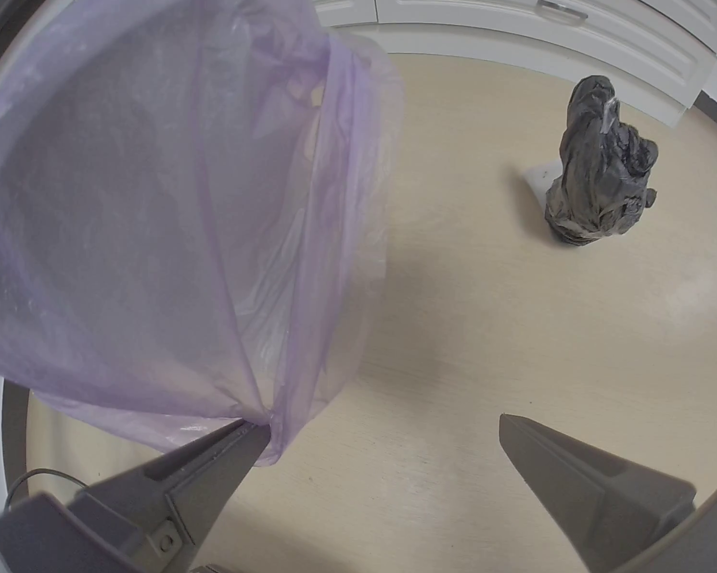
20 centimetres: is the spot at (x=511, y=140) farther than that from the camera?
yep
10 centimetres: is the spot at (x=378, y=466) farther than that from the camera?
yep
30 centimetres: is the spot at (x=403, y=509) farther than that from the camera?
nope
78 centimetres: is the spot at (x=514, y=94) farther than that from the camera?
nope
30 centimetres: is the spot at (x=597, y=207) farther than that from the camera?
nope
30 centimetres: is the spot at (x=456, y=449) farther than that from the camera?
nope
